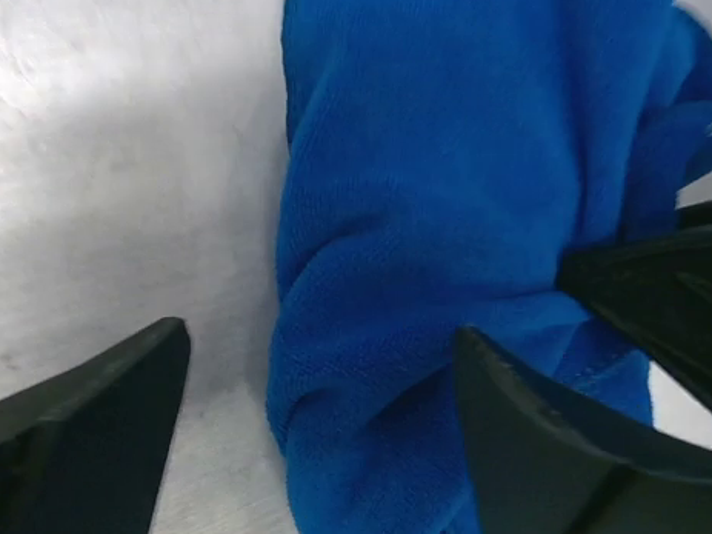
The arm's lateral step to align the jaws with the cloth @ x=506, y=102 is 55 millimeters to the right.
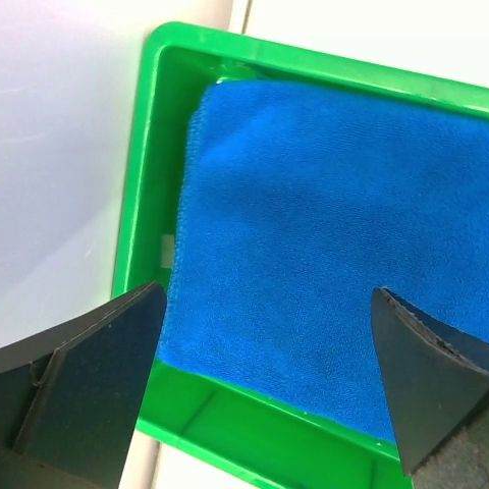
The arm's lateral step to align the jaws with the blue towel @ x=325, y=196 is 28 millimeters to the right.
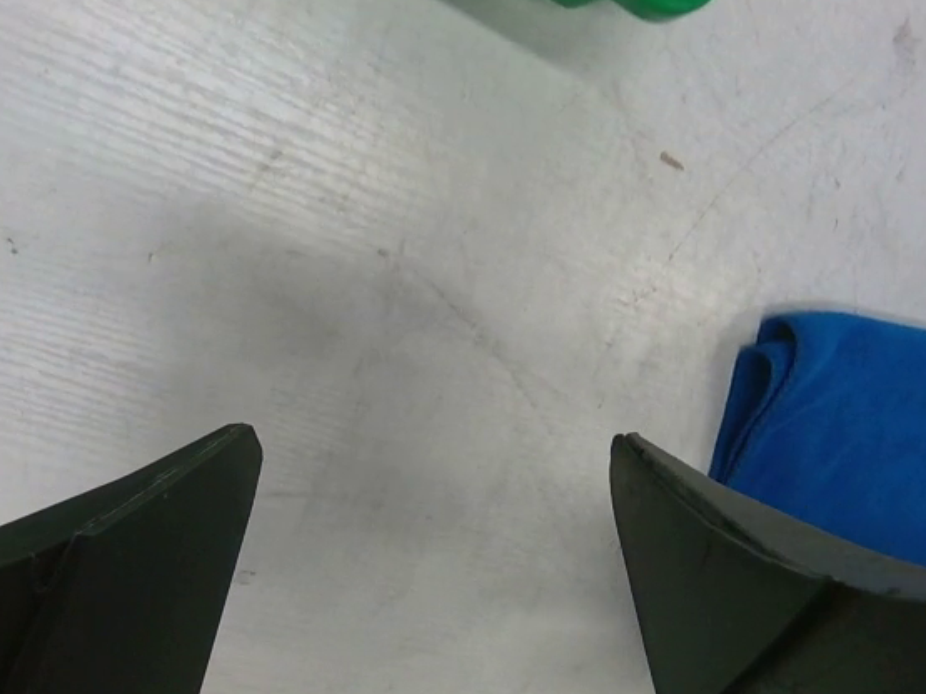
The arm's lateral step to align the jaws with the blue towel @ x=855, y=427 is 201 millimeters to the right.
